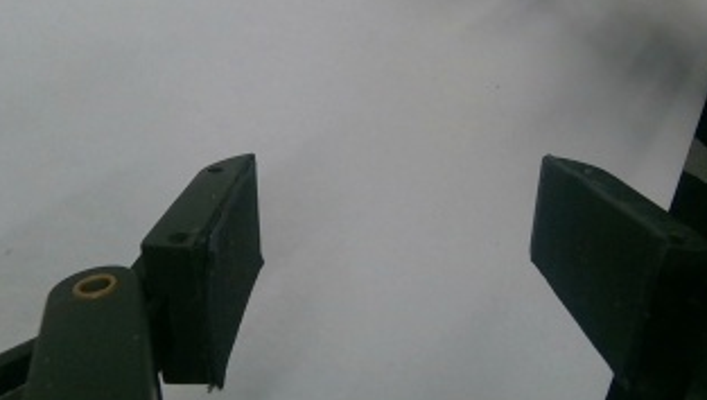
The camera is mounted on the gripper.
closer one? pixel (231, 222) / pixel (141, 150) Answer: pixel (231, 222)
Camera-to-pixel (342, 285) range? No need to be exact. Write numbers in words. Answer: one hundred seventy-seven millimetres
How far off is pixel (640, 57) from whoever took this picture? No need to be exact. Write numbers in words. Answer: three hundred forty-two millimetres
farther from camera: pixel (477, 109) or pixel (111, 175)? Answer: pixel (477, 109)
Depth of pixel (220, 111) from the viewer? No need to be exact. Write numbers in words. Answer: one hundred ninety-two millimetres
